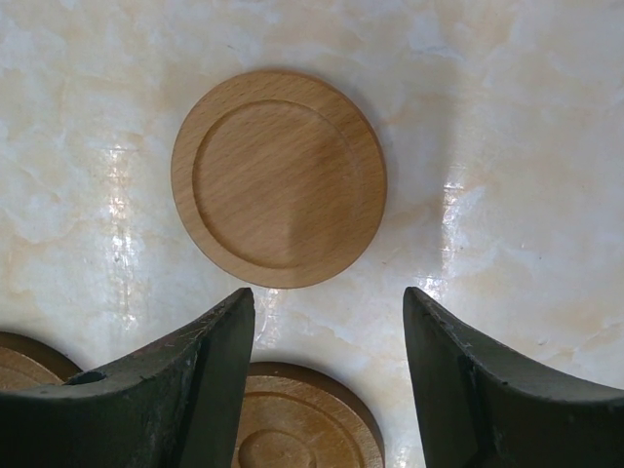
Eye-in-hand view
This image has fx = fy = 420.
farther from camera (the spot at [29, 265] vs the spot at [222, 58])	The spot at [29, 265].
lens-to-spot at [128, 239] distance	20.0 cm.
dist the spot at [222, 58] to the spot at [128, 239]	9.2 cm.
